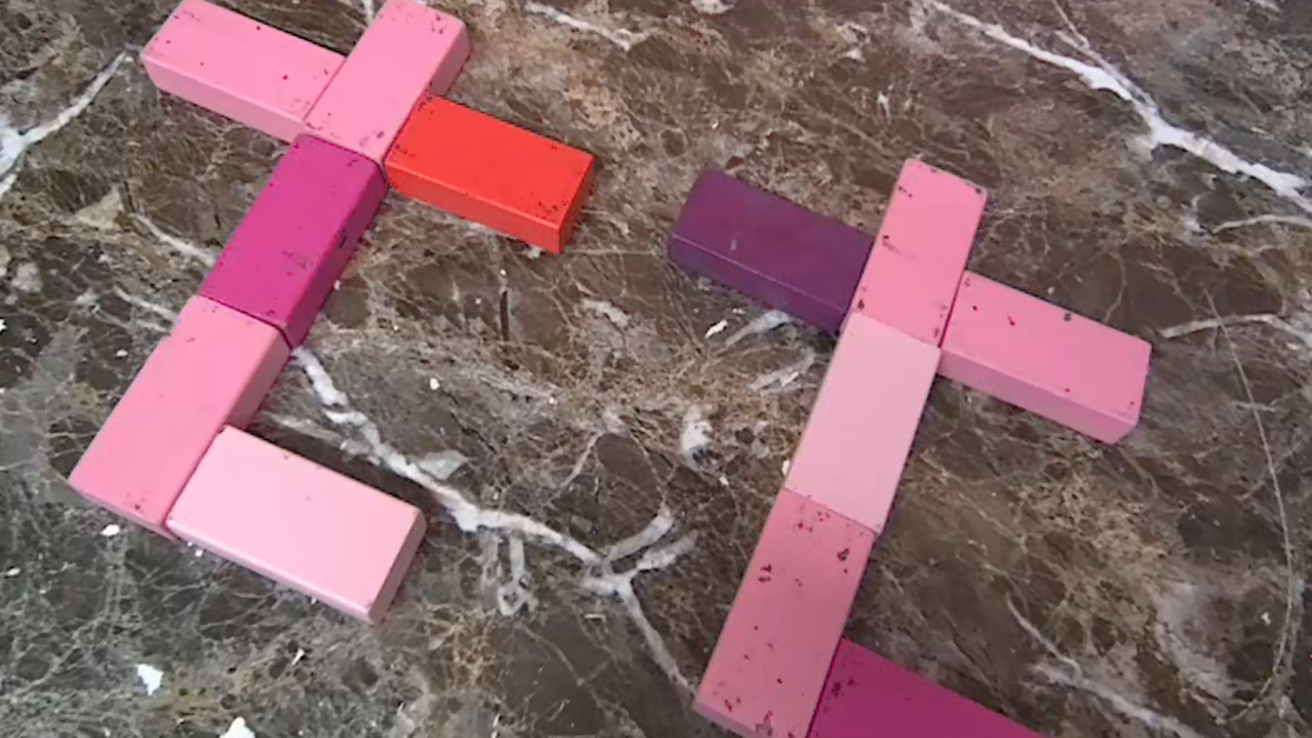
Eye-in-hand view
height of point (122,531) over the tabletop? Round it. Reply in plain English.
Its height is 0 centimetres.
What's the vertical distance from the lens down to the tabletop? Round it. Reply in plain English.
The camera is at 26 centimetres.
